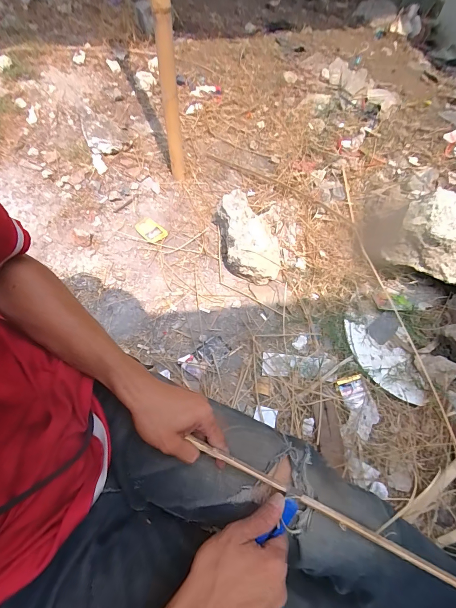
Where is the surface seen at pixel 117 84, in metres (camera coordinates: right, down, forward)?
(-0.460, -0.914, 1.268)

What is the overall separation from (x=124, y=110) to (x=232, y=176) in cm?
54.3

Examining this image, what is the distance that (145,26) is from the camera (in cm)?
138.4

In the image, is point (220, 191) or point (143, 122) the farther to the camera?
point (143, 122)

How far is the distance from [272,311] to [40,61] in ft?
4.616

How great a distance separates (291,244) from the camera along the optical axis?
0.983 metres

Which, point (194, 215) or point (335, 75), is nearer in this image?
point (194, 215)

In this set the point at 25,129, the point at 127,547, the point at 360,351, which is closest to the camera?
the point at 127,547

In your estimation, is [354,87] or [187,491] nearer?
[187,491]

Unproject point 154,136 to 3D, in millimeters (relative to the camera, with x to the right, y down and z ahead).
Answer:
(-278, -630, 1150)

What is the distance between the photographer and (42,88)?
1.186m

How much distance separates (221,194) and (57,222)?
54.0cm

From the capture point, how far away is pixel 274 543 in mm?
323

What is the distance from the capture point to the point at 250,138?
1.201 m

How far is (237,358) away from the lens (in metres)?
0.819

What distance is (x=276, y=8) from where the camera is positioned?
5.335 feet

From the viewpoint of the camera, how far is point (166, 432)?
34.6 cm

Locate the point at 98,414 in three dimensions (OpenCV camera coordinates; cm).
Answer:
(-16.1, 13.7, 38.0)

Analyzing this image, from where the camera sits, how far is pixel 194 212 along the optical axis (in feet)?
3.399

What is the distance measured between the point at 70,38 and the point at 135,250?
1218mm

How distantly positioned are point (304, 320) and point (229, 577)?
0.657 meters

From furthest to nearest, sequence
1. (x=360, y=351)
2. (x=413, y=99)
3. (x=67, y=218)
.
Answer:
(x=413, y=99) > (x=67, y=218) > (x=360, y=351)

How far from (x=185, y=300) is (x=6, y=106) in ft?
3.486
